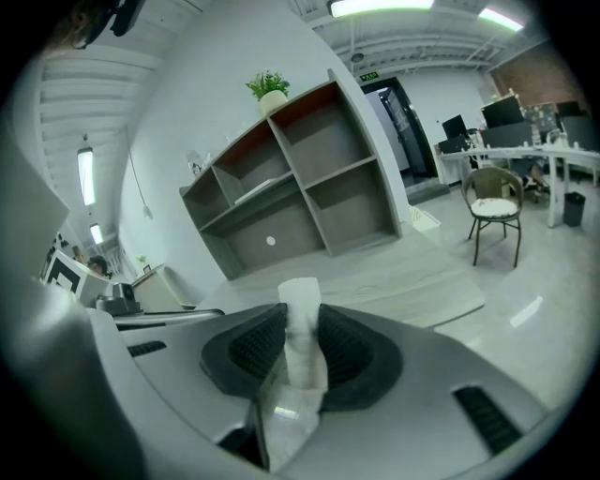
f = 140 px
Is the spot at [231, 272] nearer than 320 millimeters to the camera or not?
no
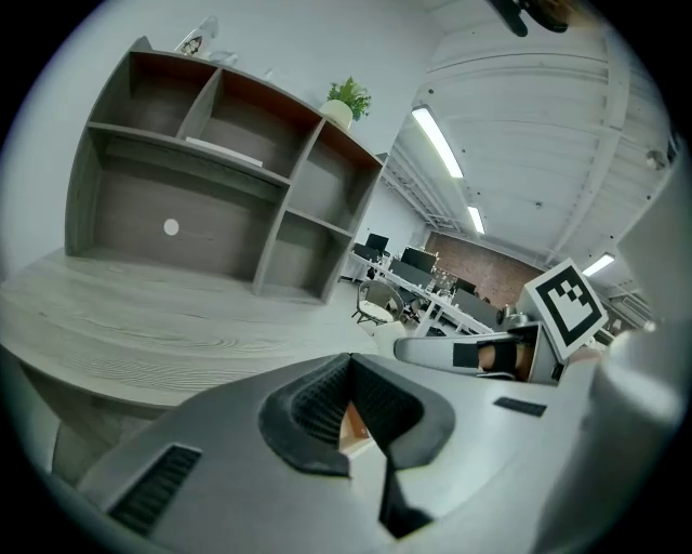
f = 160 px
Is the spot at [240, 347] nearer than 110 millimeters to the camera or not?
no
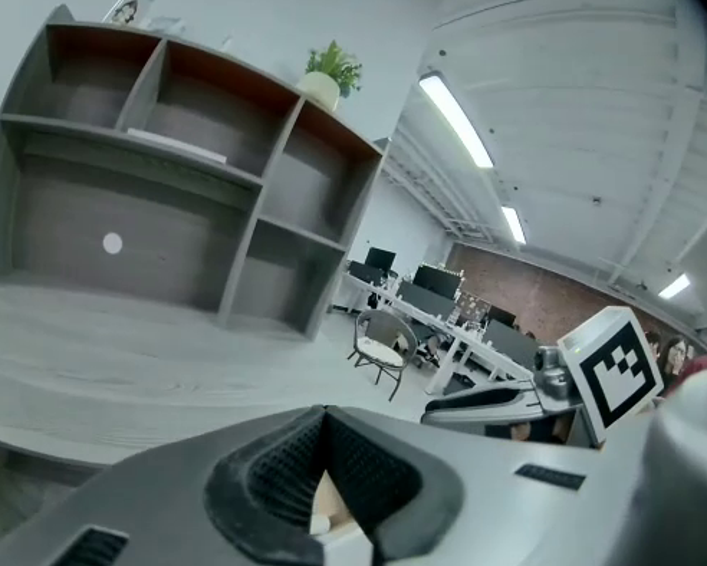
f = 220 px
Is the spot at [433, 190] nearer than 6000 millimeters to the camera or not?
yes
